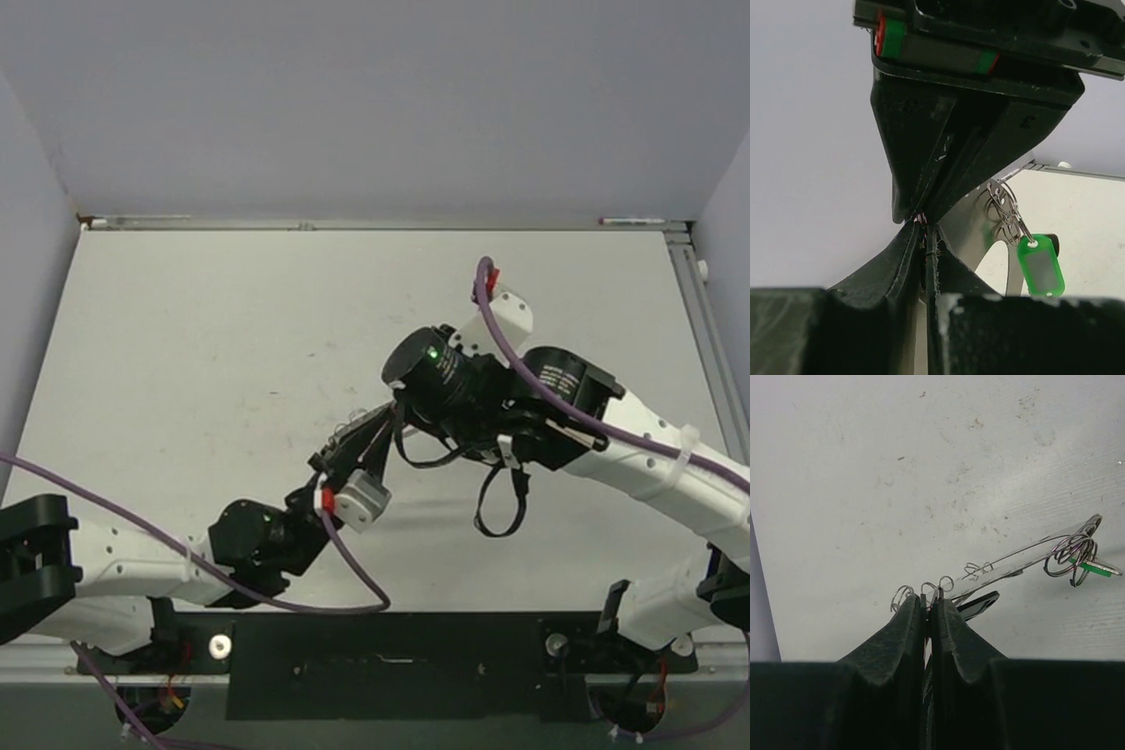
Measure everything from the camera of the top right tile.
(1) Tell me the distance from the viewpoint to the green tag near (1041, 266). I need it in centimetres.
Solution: 19.5 cm
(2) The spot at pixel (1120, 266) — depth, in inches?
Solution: 18.9 in
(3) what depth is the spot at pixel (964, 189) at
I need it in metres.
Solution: 0.129 m
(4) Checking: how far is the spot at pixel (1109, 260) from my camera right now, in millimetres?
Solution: 498 mm
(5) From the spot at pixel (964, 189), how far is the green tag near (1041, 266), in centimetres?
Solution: 9.4 cm
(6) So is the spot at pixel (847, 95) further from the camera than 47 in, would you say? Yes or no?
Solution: no
